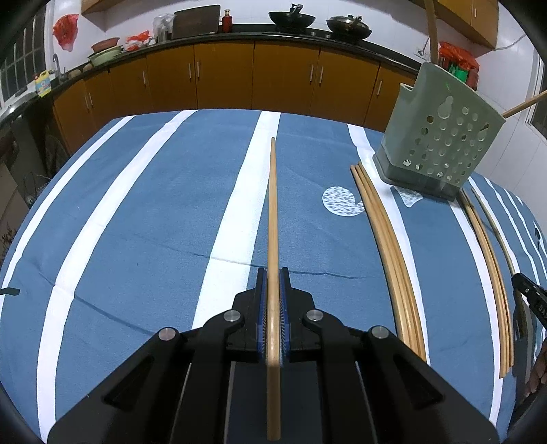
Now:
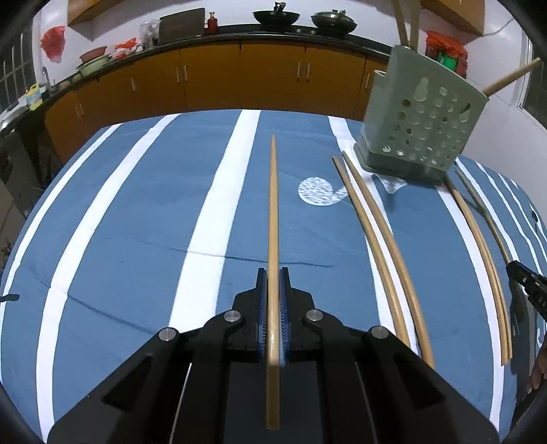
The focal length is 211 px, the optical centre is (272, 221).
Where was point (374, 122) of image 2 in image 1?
[396, 135]
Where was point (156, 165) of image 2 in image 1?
[173, 162]
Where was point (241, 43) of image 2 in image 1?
[255, 43]
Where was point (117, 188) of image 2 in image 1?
[130, 183]
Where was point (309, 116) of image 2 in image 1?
[329, 123]
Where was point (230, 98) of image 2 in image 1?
[242, 98]
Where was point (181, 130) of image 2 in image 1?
[198, 128]
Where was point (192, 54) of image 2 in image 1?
[206, 51]
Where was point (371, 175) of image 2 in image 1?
[390, 187]
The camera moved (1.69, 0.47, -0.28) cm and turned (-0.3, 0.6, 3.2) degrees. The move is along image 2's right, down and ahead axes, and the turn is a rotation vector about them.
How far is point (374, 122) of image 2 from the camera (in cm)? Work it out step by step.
In image 1: (396, 135)
Lens distortion: too large to triangulate
Depth by eye: about 18.2 cm
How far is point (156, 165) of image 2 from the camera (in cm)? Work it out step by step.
In image 1: (173, 162)
Lens distortion: too large to triangulate
Depth by eye: about 19.9 cm
